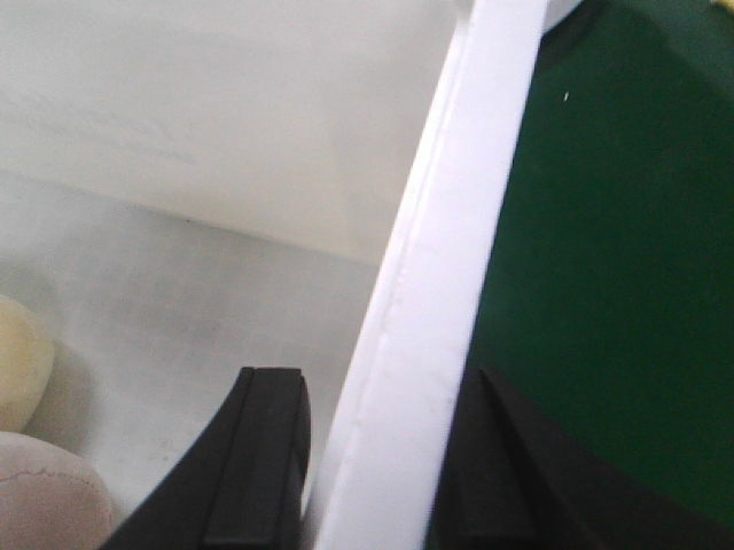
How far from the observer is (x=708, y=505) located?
0.324 meters

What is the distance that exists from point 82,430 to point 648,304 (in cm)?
35.3

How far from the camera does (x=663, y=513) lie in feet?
0.217

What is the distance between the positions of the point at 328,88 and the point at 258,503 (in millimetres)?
155

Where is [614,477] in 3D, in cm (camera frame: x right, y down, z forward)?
(3.3, 2.9, 7.5)

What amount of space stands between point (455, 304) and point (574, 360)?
0.294 m

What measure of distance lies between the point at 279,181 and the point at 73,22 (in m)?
0.104

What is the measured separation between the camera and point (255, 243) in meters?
0.349

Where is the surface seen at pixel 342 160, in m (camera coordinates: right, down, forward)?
(-0.010, -0.040, 0.236)

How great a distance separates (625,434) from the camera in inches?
13.57

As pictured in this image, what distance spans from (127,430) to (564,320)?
0.894 ft

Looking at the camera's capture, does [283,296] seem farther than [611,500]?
Yes

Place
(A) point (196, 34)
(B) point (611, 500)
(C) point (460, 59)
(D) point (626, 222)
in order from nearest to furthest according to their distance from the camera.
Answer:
(B) point (611, 500) < (C) point (460, 59) < (A) point (196, 34) < (D) point (626, 222)

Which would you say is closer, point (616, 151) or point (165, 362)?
point (165, 362)

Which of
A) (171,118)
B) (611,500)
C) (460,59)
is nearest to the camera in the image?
(611,500)

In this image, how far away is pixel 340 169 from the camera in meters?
0.244

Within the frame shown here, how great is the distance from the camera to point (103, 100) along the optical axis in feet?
0.784

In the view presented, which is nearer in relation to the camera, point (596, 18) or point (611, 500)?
point (611, 500)

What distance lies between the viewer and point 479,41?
0.410 feet

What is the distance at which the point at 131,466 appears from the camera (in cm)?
29.6

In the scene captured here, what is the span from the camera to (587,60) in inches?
18.39

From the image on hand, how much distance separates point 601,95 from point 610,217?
0.109 meters

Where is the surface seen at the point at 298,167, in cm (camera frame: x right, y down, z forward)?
(-3.0, -4.0, 25.2)
